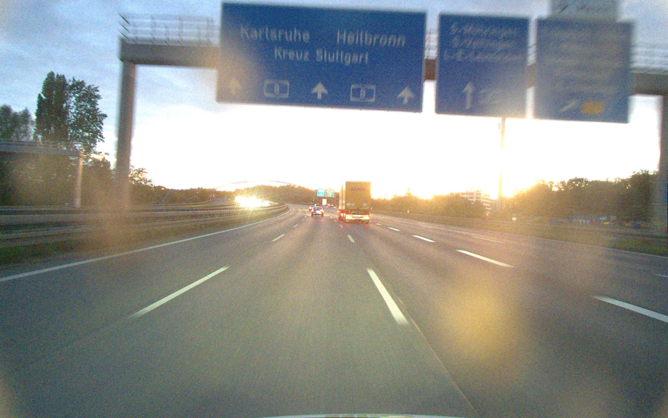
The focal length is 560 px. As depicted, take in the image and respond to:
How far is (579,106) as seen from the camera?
24167 millimetres

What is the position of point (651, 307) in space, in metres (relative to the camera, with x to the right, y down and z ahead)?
(4.99, 1.55, 8.99)

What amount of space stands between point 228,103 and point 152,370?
2015cm

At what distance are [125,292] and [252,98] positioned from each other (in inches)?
611

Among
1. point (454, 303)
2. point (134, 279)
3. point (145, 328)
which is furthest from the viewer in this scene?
point (134, 279)

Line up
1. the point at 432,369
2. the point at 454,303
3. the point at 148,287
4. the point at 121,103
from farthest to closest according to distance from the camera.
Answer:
the point at 121,103 → the point at 148,287 → the point at 454,303 → the point at 432,369

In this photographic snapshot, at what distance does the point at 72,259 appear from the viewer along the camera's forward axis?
52.9 ft

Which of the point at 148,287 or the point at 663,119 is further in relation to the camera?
the point at 663,119

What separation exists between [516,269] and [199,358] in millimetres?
10535

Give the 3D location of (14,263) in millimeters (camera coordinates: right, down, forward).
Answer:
(-8503, 1440, 14695)

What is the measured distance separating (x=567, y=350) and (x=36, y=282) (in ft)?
32.6

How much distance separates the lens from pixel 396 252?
19616 millimetres

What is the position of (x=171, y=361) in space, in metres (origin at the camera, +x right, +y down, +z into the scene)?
(-1.68, 1.48, 5.62)

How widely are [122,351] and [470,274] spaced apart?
9.07 meters

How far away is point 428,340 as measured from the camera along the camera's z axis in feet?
21.7

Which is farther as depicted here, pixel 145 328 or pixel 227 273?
pixel 227 273

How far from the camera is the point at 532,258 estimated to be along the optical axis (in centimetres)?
1788

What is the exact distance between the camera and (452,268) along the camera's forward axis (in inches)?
581

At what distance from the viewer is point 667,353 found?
6.08 m

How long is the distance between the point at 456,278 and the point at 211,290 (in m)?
5.35

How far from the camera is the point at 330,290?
10.5 meters

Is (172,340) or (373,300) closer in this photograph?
(172,340)

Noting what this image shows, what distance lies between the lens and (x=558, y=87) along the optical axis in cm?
2422
